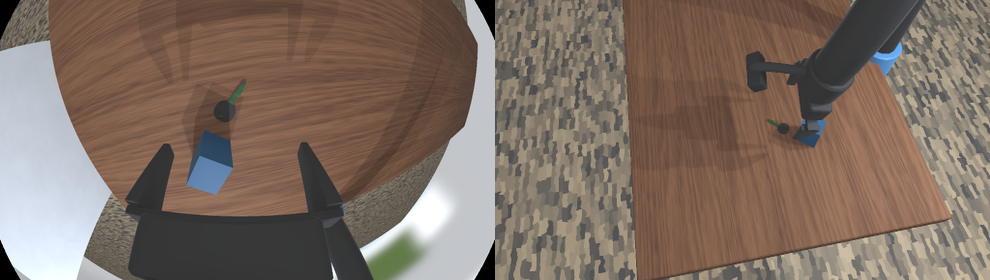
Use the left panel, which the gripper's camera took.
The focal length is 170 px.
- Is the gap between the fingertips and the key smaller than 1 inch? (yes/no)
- No.
